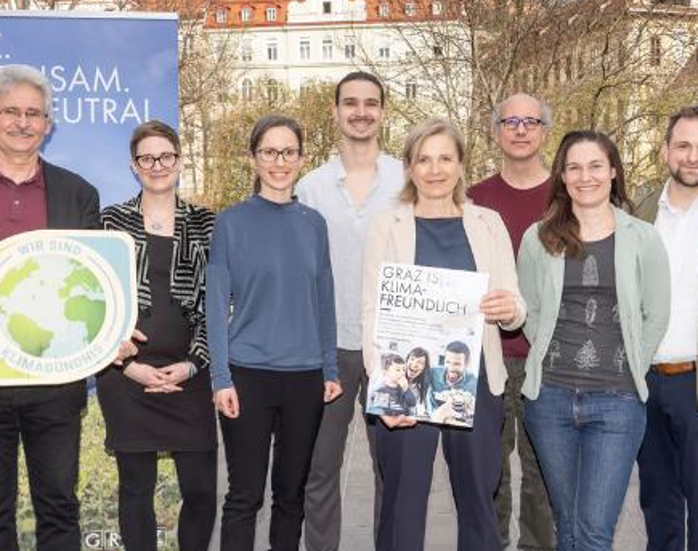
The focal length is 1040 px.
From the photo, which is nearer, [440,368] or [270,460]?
[440,368]

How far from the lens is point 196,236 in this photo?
423cm

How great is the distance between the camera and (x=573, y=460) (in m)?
3.85

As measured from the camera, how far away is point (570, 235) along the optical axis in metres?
3.78

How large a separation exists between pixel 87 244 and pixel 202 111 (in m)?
26.3

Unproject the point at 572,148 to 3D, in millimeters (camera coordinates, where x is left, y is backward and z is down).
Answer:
(-819, -3797, -465)

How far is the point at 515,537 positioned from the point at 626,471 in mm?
2058

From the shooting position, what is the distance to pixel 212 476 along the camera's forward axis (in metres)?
4.40

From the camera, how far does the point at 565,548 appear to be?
394 centimetres

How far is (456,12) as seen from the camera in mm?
14602

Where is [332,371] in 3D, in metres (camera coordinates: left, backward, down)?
(0.06, -4.23, 0.39)

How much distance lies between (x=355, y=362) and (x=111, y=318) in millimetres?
1204

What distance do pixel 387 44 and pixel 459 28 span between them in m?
52.0

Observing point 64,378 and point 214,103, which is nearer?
point 64,378

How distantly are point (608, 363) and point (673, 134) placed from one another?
40.5 inches

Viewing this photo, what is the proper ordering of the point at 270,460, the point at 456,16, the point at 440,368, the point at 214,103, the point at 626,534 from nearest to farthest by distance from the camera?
the point at 440,368 < the point at 270,460 < the point at 626,534 < the point at 456,16 < the point at 214,103

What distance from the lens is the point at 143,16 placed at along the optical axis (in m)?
4.89

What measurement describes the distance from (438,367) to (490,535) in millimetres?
743

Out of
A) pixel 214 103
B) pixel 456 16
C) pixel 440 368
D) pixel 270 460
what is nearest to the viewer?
pixel 440 368

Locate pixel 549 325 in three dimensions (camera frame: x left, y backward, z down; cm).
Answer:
(-74, -380, 18)

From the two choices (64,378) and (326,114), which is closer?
(64,378)

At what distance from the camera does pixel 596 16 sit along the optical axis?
14.6 meters

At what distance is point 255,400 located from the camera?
408cm
